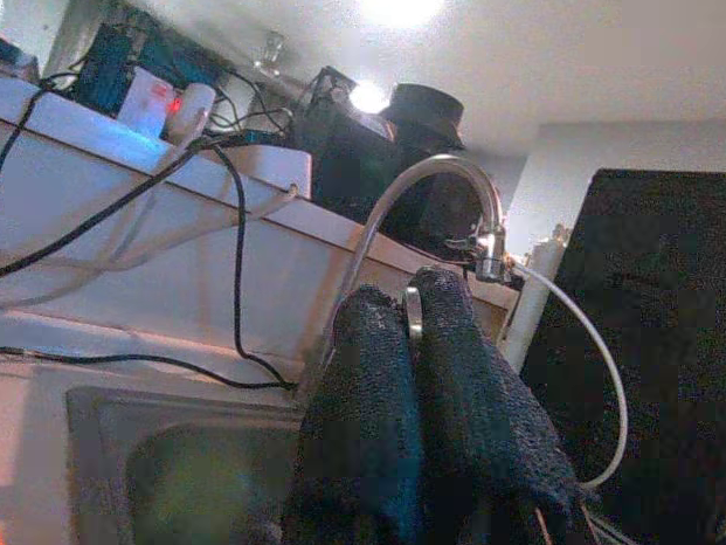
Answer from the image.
Q1. Along the viewing direction, how far away is the curved faucet (inches)? If something is missing from the image, reply "absent".
A1. 20 in

Q2. Which of these is closer to the viewer: point x=455, y=336 or point x=358, y=290?
A2. point x=455, y=336

Q3. does point x=689, y=347 exceed 30 in in distance from the camera
A3. nope

